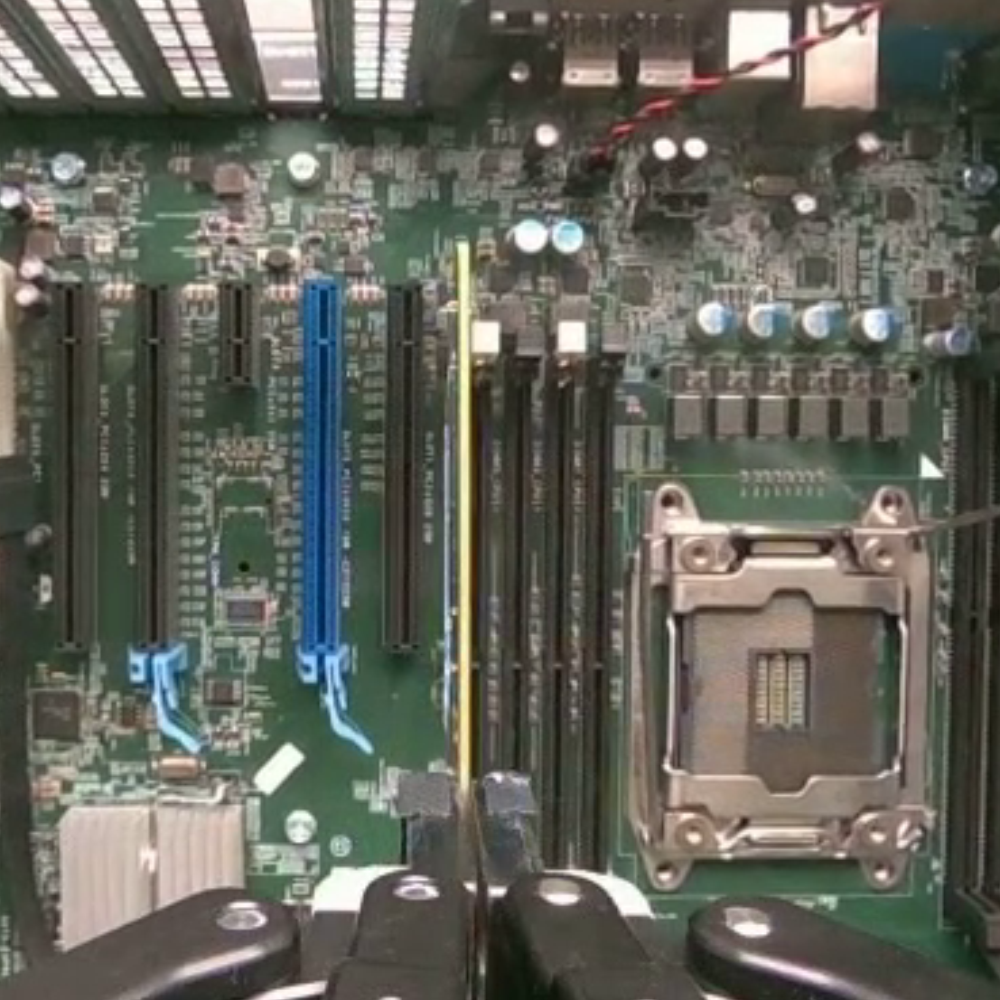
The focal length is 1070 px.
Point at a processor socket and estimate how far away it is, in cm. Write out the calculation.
Pixel: (779, 651)
Edge pixels: (780, 527), (780, 857)
Span in pixels = 857 - 527 = 330 px
Actual span ≈ 8.4 cm
Depth = focal length * actual span / span in pixels = 1070 * 8.4 / 330 = 27.2 cm
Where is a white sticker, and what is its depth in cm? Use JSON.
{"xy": [285, 760], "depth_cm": 27.1}
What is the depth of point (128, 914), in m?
0.261
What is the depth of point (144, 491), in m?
0.264
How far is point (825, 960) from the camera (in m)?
0.094
